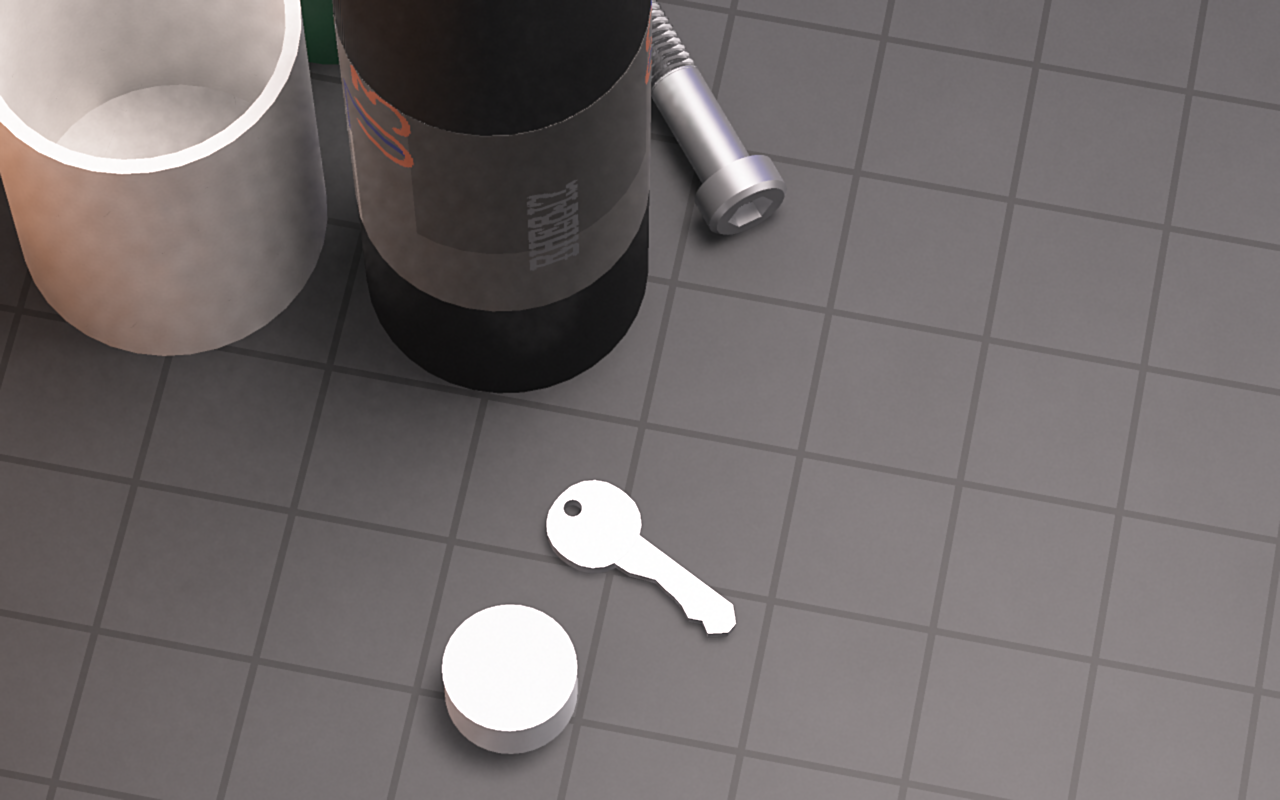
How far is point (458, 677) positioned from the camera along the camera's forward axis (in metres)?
0.870

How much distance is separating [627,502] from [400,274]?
0.068m

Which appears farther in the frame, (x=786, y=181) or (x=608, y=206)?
(x=786, y=181)

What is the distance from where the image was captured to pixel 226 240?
34.42 inches

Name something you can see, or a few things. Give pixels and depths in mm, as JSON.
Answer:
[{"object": "key", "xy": [628, 552], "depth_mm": 893}]

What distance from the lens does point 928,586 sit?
2.930 feet

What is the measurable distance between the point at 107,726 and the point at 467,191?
14.0 cm

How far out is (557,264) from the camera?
86.0 centimetres

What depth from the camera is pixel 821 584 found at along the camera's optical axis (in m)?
0.893

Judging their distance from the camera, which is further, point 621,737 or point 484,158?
point 621,737

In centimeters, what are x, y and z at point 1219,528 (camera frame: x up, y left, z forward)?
(-2.7, -12.0, 89.9)

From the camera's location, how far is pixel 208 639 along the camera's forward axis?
34.95 inches

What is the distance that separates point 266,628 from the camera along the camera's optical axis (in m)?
0.889

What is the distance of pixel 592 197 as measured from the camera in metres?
0.843

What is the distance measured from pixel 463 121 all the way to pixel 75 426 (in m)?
0.147

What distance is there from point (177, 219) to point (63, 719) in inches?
4.17

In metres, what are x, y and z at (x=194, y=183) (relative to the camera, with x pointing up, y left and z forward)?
(0.042, 0.087, 0.848)
